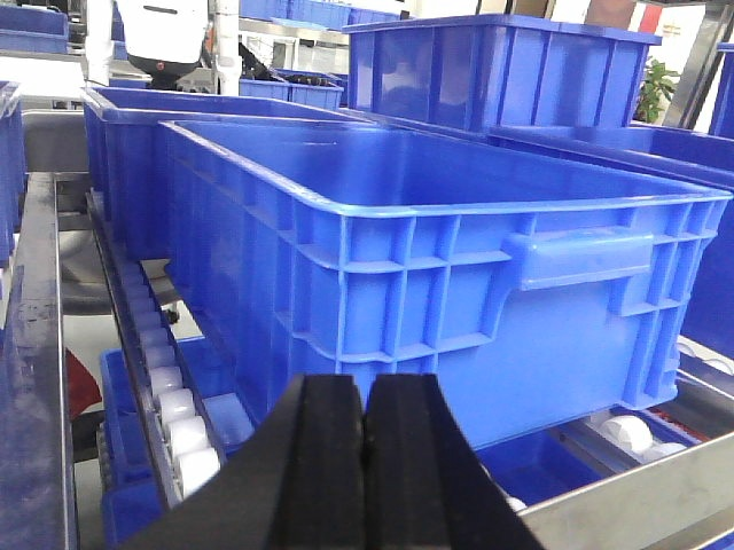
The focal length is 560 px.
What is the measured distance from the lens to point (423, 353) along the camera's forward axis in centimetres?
29.5

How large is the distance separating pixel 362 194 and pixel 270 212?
1.369ft

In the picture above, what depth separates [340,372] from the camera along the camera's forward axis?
28.3 cm

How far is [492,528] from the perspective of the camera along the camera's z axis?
0.227 feet

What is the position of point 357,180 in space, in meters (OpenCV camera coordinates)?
(0.005, -0.089, 0.730)

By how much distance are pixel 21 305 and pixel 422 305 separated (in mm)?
323

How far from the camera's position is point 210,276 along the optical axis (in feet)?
1.51

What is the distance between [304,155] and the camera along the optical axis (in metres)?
0.68

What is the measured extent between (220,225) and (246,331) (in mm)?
86

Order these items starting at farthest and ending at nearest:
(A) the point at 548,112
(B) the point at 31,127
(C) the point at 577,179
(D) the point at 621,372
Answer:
(B) the point at 31,127
(A) the point at 548,112
(C) the point at 577,179
(D) the point at 621,372

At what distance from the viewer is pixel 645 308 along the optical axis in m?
0.38

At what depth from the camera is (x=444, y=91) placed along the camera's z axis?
0.83 metres

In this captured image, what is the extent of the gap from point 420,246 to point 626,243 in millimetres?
141

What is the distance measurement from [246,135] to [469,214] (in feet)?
1.36

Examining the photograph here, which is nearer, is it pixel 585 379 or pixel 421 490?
pixel 421 490

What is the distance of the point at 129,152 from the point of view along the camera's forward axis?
61.1 centimetres

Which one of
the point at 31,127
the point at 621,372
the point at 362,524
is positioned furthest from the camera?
the point at 31,127

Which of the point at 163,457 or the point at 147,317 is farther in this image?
the point at 147,317

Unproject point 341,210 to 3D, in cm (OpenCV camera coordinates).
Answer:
(-0.6, -1.8, 25.1)

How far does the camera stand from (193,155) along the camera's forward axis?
1.536 feet

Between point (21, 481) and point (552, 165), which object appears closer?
point (21, 481)

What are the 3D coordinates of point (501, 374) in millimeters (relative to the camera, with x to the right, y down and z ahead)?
(88, 74, 339)

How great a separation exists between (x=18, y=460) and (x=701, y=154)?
35.89 inches
